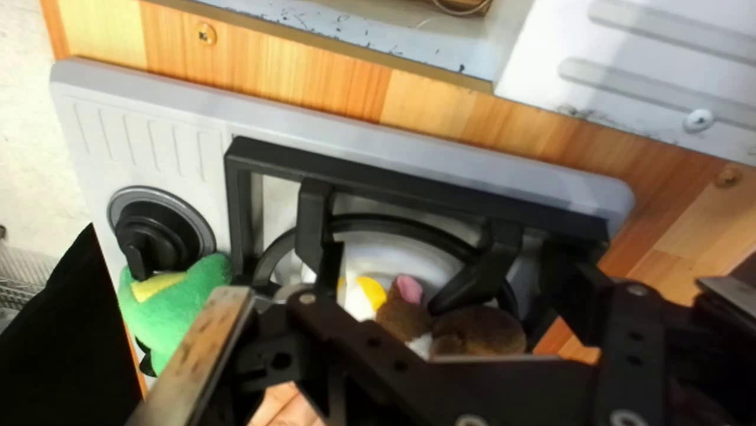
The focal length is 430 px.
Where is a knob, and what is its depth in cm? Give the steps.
Position in the image: (160, 227)
Edge pixels: (119, 245), (192, 227)
Apparent size = sqrt((192 - 119)^2 + (245 - 227)^2) = 75 px
Physical size ≈ 3.2 cm
Depth = focal length * physical size / apparent size = 430 * 3.2 / 75 = 18.3 cm
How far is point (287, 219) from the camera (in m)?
0.181
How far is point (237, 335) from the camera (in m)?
0.103
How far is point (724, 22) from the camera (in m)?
0.124
